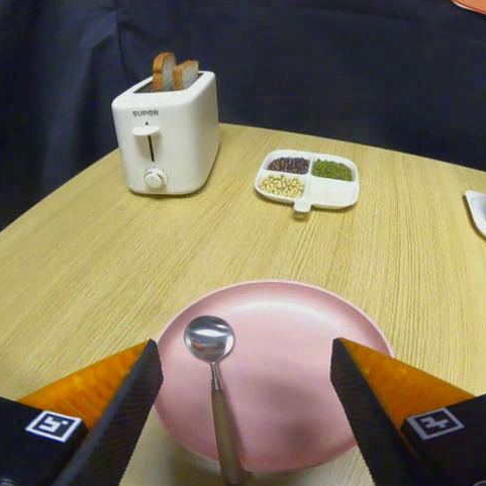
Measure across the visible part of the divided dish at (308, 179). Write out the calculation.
Physical size: about 15.9 cm
Edge pixels: (255, 175), (359, 189)
Size in the image = sqrt((359 - 255)^2 + (189 - 175)^2) = 105 px
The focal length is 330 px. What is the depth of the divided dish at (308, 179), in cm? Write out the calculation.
Distance from the camera = focal length * physical size / size in the image = 330 * 15.9 / 105 = 50.0 cm
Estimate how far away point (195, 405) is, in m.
0.213
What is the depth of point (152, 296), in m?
0.317
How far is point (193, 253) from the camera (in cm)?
37.5
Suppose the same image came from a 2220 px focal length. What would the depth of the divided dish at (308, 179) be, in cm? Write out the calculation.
Distance from the camera = focal length * physical size / size in the image = 2220 * 15.9 / 105 = 336.2 cm
